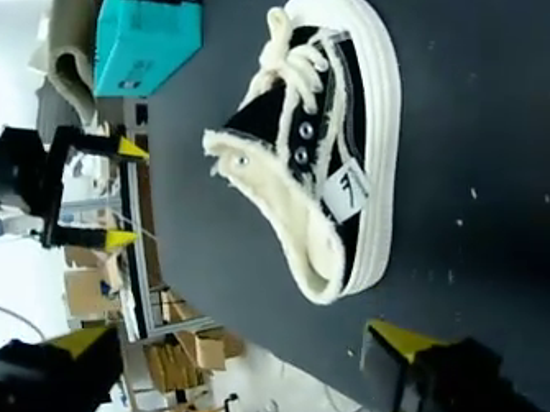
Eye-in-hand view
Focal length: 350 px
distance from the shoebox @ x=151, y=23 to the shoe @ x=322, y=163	17in
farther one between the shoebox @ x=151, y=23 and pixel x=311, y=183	the shoebox @ x=151, y=23
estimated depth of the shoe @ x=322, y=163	9in
